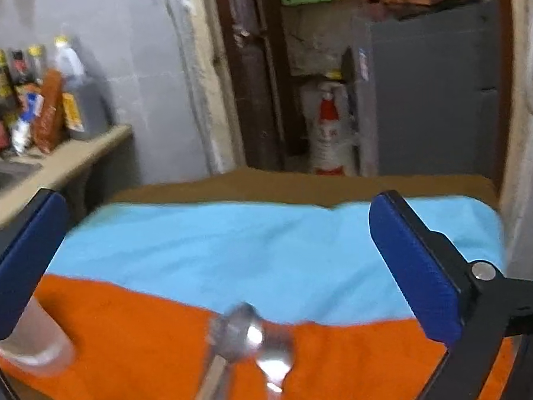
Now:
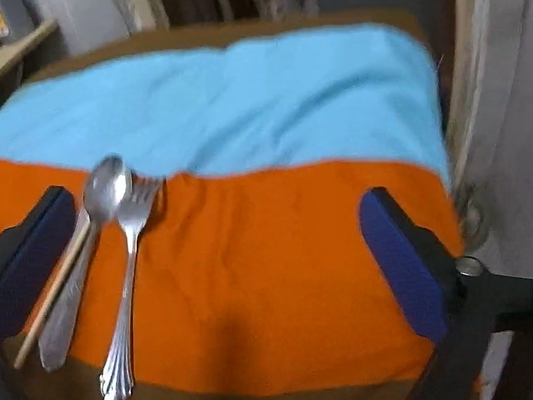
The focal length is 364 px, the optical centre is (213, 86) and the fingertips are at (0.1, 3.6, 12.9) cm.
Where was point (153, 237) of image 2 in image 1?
[289, 378]
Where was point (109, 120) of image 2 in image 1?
[227, 262]
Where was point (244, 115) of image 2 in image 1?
[357, 274]
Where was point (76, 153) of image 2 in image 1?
[198, 292]
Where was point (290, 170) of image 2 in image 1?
[400, 322]
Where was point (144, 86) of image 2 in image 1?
[260, 234]
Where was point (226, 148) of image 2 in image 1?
[344, 302]
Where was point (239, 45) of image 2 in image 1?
[347, 206]
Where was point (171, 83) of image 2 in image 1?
[286, 236]
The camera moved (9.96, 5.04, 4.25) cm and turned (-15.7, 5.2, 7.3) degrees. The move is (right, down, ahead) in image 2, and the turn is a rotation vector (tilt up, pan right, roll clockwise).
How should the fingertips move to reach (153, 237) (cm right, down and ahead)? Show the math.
In image 1: (289, 378)
Lens distortion: too large to triangulate
Depth by eye ≈ 22.3 cm
Right of the camera ≈ -4.0 cm
Down from the camera ≈ 9.9 cm
Offset = (right, down, depth) − fingertips = (-4.0, 9.9, 22.3) − (0.1, 3.6, 12.9) = (-4.1, 6.3, 9.4) cm
If I closed now, would that point be between the fingertips? no
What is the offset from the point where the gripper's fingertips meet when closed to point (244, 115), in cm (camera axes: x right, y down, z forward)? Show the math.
In image 1: (357, 274)
Lens distortion: too large to triangulate
Depth by eye ≈ 29.5 cm
Right of the camera = (x − centre x) × depth ÷ focal length = (244 − 213) × 29.5 ÷ 364 = 2.5 cm
Down from the camera = (y − centre y) × depth ÷ focal length = (115 − 86) × 29.5 ÷ 364 = 2.4 cm
Offset = (right, down, depth) − fingertips = (2.5, 2.4, 29.5) − (0.1, 3.6, 12.9) = (2.4, -1.2, 16.6) cm
If I closed now, would that point be between the fingertips? no
